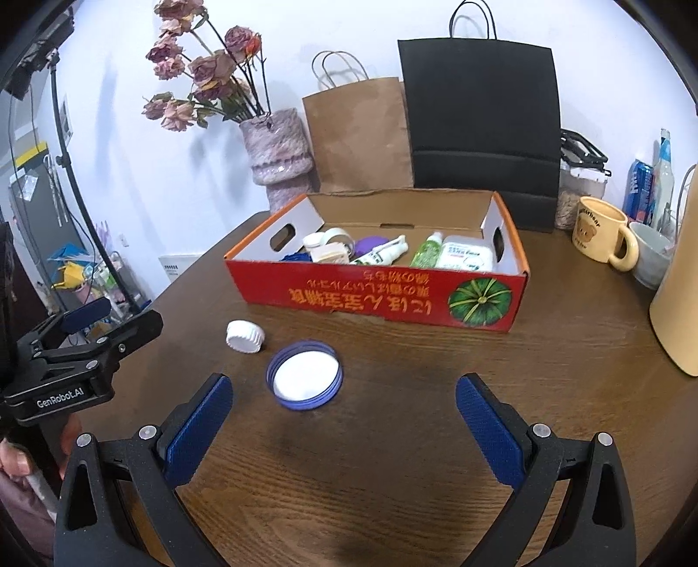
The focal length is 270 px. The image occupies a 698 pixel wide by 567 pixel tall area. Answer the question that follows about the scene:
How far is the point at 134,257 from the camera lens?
3.882ft

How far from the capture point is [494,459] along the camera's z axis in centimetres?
6.7

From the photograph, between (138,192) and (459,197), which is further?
(138,192)

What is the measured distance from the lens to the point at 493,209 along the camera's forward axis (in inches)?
12.89

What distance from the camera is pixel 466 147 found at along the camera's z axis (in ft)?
1.115

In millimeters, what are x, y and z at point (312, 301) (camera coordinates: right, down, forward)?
(-36, 6, 293)

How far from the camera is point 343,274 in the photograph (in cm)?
24.7

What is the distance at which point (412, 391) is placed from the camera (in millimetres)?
204

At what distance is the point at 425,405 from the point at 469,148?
0.372m

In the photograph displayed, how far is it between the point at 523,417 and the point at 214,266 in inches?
20.03

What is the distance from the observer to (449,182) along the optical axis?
0.385m

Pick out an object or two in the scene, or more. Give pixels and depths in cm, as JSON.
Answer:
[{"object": "blue-rimmed lid", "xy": [304, 380], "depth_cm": 22.9}]

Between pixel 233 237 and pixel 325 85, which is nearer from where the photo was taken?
pixel 325 85

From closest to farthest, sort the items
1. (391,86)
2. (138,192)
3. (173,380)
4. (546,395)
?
1. (546,395)
2. (173,380)
3. (391,86)
4. (138,192)

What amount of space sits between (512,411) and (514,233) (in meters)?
0.225

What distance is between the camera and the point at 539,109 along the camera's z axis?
24.4 cm

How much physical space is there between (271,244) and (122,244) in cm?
145.3

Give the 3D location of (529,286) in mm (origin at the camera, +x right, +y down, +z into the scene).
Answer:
(224, -11, 269)
